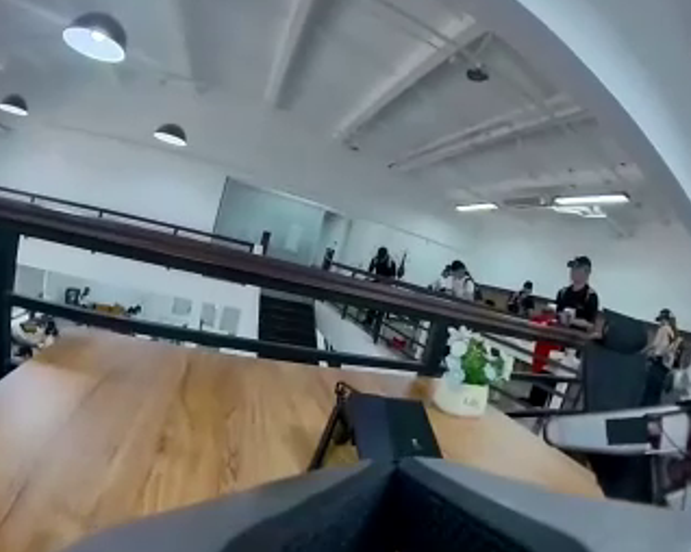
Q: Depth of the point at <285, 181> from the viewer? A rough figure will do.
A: 533 centimeters
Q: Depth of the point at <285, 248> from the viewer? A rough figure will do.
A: 538 centimeters
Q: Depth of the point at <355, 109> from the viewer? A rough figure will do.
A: 476 centimeters
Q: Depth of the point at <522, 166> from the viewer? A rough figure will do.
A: 442 centimeters
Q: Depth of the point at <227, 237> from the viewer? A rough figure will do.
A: 506 centimeters
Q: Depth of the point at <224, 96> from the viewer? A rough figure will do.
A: 493 centimeters
